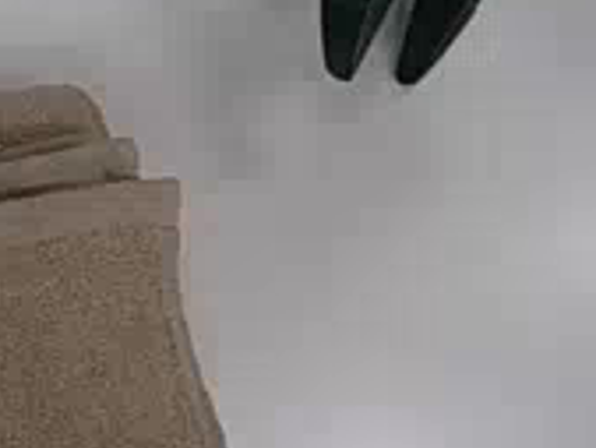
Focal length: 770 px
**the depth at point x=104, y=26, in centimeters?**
32.1 centimeters from the camera.

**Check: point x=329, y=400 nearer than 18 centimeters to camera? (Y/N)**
N.

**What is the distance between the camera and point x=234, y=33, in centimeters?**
Approximately 36.5 centimeters.

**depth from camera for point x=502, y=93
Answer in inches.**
Roughly 19.2 inches from the viewpoint.

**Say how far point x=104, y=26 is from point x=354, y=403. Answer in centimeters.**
Roughly 21.7 centimeters.

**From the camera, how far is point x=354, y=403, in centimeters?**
Somewhere near 39.1 centimeters.

